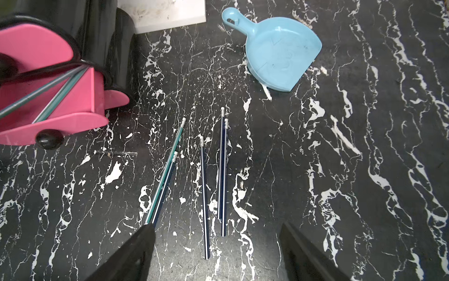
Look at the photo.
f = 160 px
> right of the claw: the light blue plastic dustpan?
A) Yes
B) No
A) Yes
> wrist camera vertical offset from the tool axis to the light blue plastic dustpan
A) 11.2cm up
B) 11.2cm down
A) 11.2cm up
> How far off is the light blue plastic dustpan from whoever took this picture?
A) 32.7cm
B) 7.9cm
C) 16.1cm
A) 32.7cm
